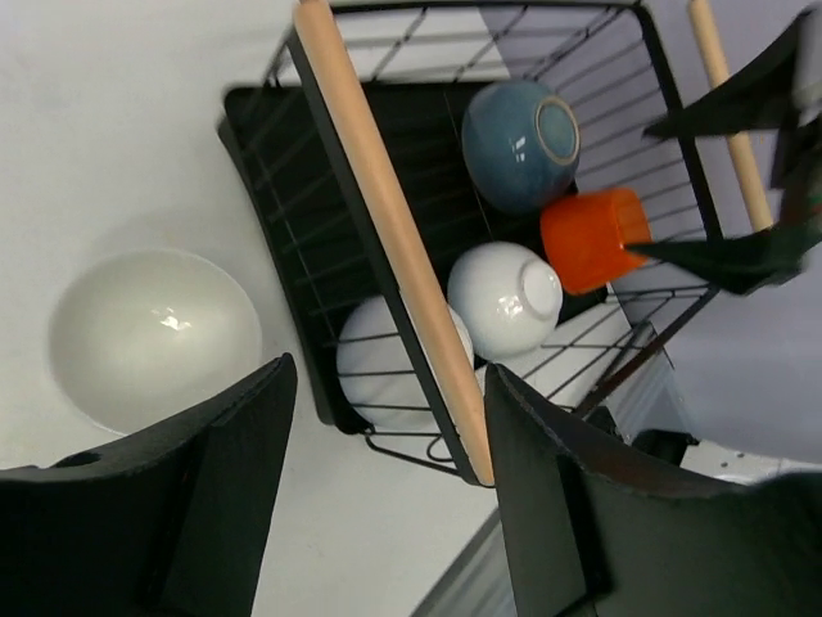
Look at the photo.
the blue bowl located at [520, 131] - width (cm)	12.1
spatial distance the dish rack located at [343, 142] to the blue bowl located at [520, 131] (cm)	29.6
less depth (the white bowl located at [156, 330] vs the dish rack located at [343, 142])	dish rack
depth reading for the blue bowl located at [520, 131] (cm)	48.8
